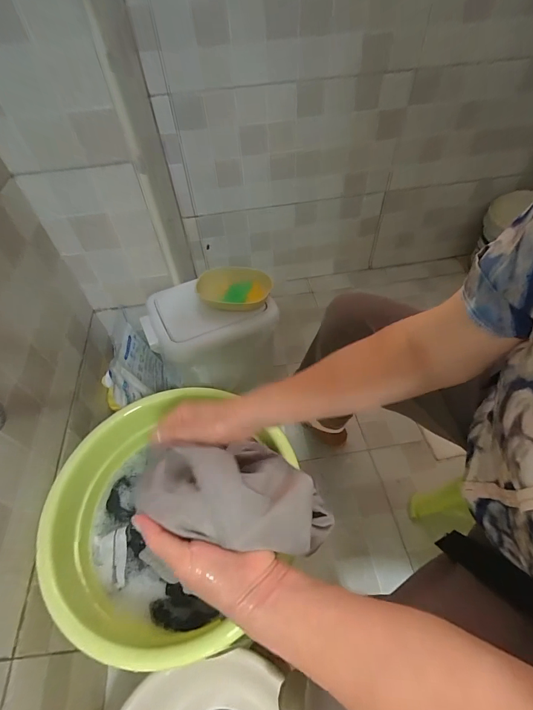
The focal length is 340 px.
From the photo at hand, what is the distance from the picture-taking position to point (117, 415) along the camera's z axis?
0.564 meters

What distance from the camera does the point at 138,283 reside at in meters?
0.732

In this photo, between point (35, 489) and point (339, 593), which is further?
point (35, 489)

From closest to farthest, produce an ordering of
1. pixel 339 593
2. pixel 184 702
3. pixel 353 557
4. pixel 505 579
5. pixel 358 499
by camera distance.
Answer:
1. pixel 339 593
2. pixel 505 579
3. pixel 184 702
4. pixel 353 557
5. pixel 358 499

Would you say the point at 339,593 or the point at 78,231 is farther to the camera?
the point at 78,231

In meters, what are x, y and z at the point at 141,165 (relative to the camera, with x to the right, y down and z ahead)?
(-0.215, -0.326, 0.577)

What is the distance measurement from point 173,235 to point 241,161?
306mm

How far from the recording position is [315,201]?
1.078 m

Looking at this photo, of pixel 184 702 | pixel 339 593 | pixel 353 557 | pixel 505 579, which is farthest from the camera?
pixel 353 557

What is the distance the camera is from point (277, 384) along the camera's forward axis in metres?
0.400

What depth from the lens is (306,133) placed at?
88.8 cm

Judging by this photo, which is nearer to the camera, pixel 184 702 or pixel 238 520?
pixel 238 520

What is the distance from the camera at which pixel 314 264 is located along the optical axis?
1.245 metres

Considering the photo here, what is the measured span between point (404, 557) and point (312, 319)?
0.688 meters

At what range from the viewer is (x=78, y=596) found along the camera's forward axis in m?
0.427

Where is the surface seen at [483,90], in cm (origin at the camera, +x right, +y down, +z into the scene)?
(59.3, -72.4, 92.2)

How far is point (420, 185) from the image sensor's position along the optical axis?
107.3 cm

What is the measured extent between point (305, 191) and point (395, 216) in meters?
0.334

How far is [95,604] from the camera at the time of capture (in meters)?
0.441

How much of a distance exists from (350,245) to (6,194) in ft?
3.262

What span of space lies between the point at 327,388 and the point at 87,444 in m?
0.398

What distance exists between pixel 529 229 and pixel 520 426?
5.91 inches

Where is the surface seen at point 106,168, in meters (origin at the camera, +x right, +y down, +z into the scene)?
(-0.269, -0.312, 0.562)
